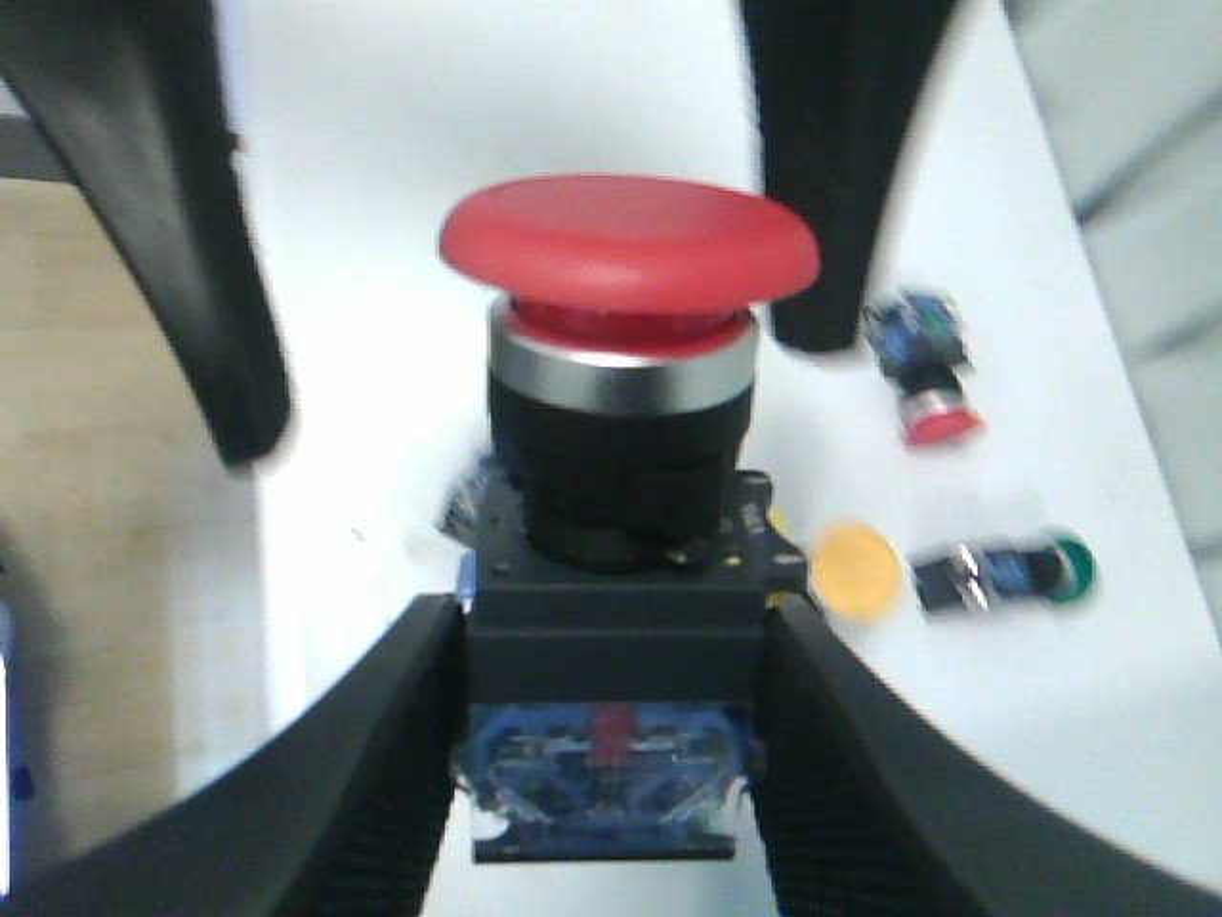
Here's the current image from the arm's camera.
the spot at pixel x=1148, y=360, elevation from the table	20 millimetres
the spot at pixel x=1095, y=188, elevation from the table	29 millimetres
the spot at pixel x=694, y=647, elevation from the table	272 millimetres
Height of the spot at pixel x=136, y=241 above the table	270 millimetres
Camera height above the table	365 millimetres
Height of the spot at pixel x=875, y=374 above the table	0 millimetres
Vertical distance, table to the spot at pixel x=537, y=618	267 millimetres
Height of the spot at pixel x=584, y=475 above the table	279 millimetres
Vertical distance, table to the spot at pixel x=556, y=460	278 millimetres
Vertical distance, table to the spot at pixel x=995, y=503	0 millimetres
